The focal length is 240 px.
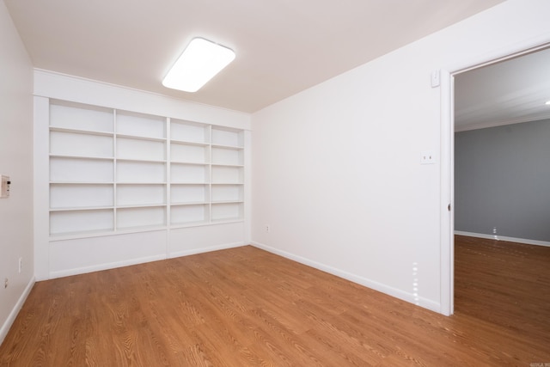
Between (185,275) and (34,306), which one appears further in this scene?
(185,275)

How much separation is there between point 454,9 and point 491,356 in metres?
2.44

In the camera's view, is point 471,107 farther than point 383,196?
Yes

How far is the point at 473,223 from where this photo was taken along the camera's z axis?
5352mm

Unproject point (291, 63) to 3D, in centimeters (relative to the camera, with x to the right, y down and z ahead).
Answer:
(18, -132, 266)

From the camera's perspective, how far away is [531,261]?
3.49 metres

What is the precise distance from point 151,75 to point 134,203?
1.86m

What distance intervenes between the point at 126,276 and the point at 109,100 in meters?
2.28

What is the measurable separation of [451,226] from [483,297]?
0.92m

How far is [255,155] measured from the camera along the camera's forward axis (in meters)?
4.46

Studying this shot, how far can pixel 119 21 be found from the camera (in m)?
1.99

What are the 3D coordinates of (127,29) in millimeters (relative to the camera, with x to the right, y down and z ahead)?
(-1270, -1326, 2088)

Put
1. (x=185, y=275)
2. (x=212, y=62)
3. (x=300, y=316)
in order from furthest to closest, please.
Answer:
(x=185, y=275), (x=212, y=62), (x=300, y=316)

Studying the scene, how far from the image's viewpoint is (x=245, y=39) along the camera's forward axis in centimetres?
223

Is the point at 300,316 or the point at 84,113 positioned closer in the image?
the point at 300,316

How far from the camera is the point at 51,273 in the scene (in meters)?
2.88

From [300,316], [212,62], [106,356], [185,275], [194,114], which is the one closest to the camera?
[106,356]

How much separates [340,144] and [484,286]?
2178 mm

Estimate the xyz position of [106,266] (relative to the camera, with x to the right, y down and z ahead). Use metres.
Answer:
(-2.23, 1.09, 3.20)

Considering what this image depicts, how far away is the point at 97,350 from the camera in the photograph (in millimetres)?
1620

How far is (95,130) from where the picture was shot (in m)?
3.32

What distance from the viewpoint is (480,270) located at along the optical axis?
313 centimetres

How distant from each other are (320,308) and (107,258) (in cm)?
284
